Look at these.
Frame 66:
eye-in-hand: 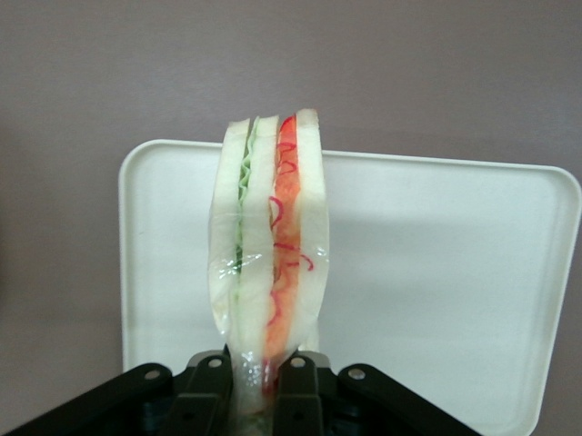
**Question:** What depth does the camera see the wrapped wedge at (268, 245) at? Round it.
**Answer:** 0.14 m.

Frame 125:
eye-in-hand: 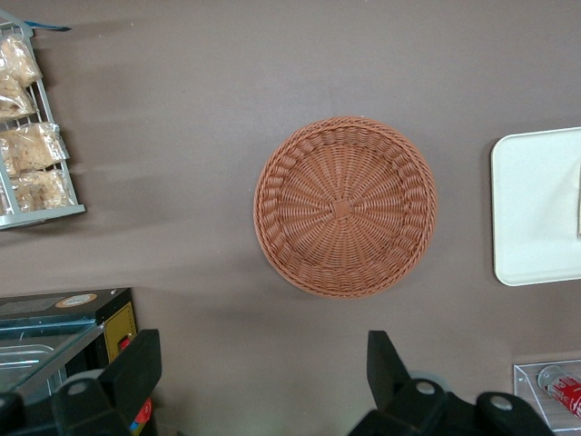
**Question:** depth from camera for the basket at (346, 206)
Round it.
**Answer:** 0.60 m.

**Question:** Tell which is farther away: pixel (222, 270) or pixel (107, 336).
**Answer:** Pixel (222, 270).

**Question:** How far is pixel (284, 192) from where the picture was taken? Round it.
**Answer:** 0.60 m.

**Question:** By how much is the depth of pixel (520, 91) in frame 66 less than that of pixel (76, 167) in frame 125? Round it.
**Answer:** 0.33 m.

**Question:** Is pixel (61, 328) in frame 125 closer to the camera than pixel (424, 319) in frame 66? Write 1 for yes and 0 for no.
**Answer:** 0

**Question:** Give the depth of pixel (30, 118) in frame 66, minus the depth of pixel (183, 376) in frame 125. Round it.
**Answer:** -0.40 m.

